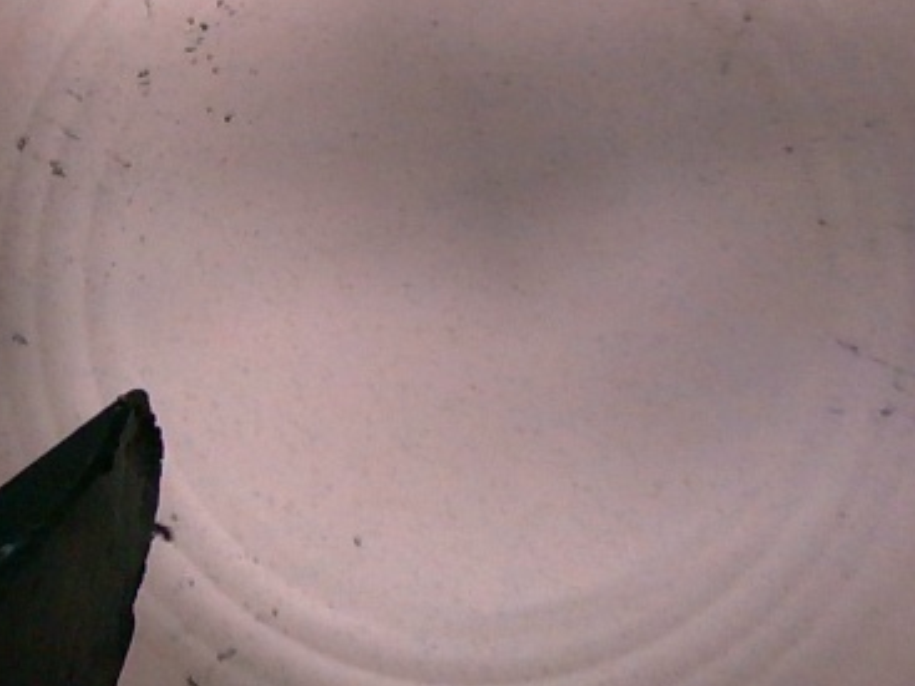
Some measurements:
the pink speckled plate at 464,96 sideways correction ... left by 11 millimetres
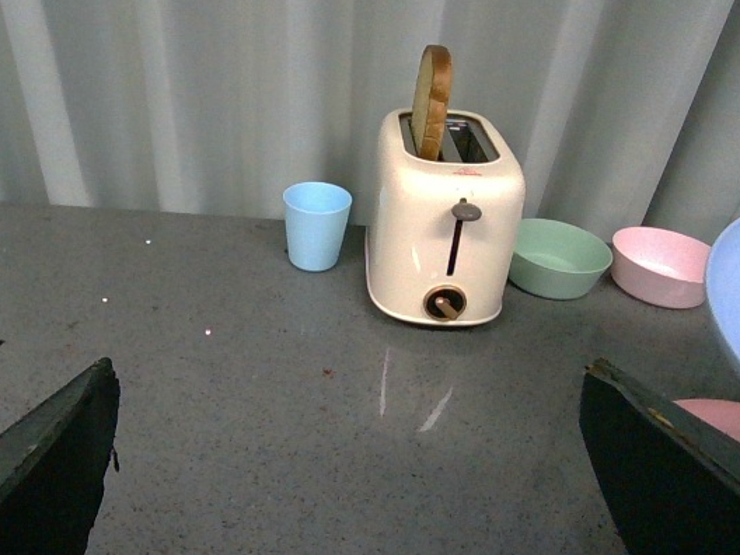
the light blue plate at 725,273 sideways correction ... right by 240 millimetres
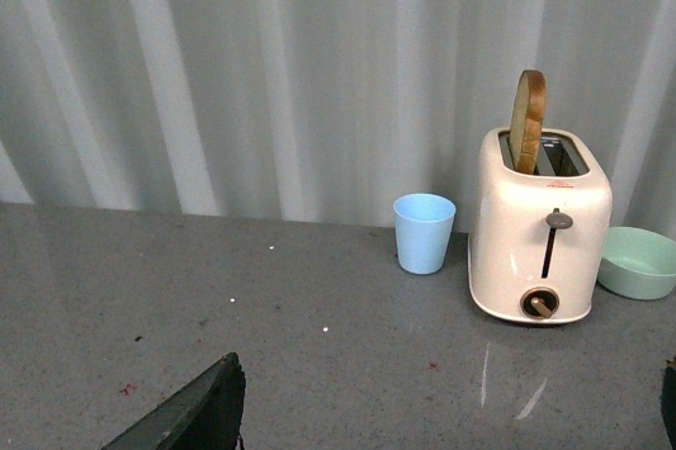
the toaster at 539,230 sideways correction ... right by 123 millimetres
